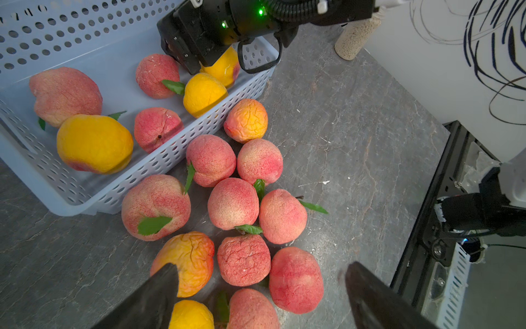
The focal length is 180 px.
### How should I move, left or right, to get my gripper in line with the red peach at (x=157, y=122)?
Left, no doubt.

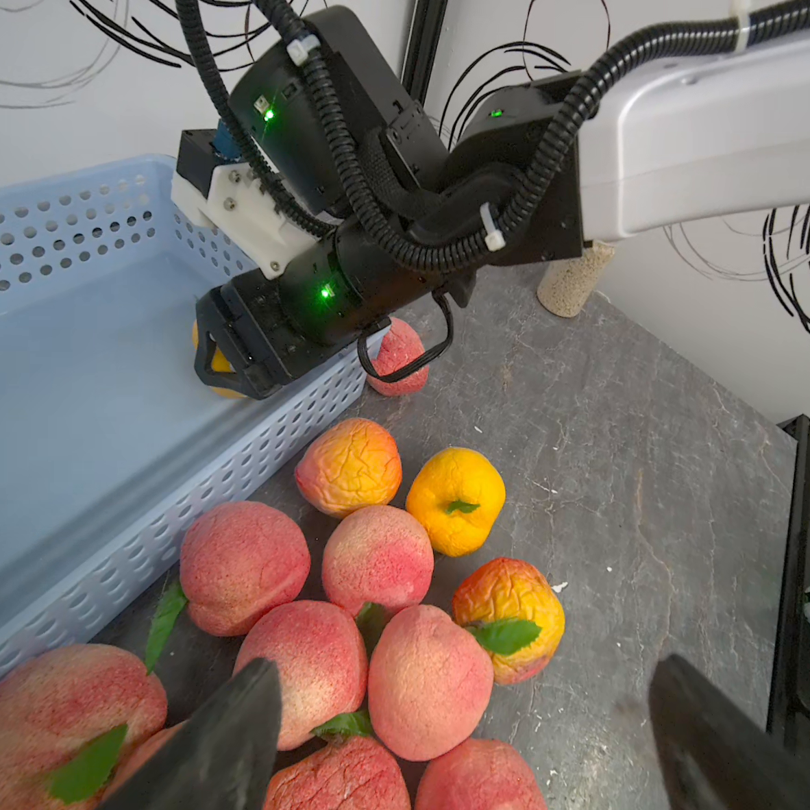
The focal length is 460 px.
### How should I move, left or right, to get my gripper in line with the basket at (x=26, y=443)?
Left, no doubt.

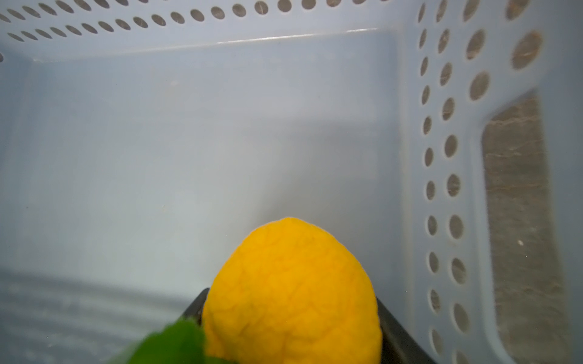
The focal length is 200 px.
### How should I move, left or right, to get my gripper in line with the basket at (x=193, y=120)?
Left, no doubt.

